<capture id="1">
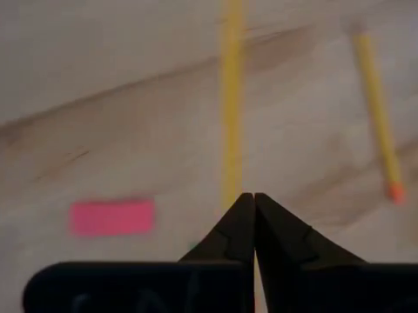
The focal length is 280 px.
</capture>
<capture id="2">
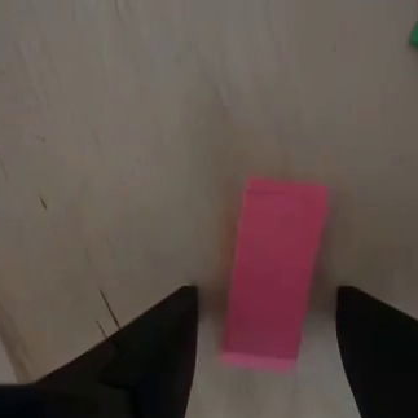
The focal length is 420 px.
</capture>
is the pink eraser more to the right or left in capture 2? right
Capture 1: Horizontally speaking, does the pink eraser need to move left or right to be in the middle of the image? right
